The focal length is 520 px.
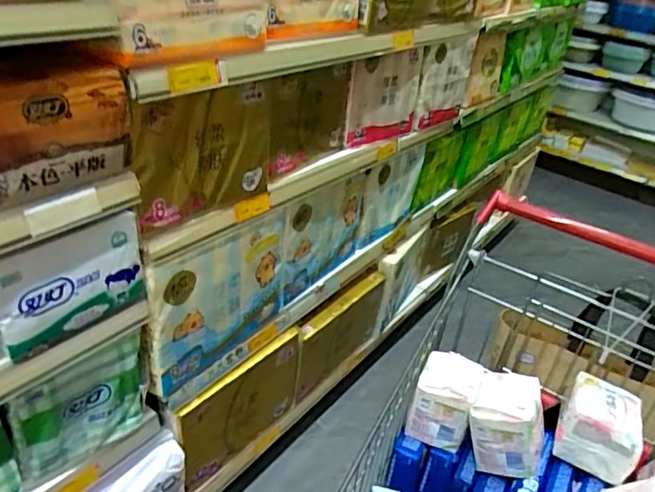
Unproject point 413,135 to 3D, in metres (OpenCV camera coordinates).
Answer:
(0.234, -0.301, 1.402)

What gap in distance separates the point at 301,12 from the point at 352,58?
170 mm

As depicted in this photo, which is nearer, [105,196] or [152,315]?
[105,196]

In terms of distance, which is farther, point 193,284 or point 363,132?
point 363,132

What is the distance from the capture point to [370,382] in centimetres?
181.5

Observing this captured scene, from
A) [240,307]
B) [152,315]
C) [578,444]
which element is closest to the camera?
[578,444]

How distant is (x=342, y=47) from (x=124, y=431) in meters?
0.871

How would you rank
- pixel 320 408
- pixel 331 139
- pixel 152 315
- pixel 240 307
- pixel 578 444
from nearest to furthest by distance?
pixel 578 444
pixel 152 315
pixel 240 307
pixel 331 139
pixel 320 408

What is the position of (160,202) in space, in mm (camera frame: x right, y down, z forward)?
(-281, -73, 876)

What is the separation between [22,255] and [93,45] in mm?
302

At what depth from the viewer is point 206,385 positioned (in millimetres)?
1118

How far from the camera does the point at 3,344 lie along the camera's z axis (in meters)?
0.741

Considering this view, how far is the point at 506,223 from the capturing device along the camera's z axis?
2.423 metres

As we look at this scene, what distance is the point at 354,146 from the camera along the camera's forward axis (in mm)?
1281

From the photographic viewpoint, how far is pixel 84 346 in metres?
0.849

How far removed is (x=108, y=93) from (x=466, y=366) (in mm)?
659

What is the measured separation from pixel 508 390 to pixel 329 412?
987mm

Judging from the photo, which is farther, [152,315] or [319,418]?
[319,418]

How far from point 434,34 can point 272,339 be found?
84.4 cm

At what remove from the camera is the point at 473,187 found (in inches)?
75.48

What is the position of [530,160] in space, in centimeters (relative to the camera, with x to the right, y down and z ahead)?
(92.7, -39.2, 234.9)

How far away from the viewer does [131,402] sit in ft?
3.261

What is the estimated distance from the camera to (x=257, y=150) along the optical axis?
1011 millimetres
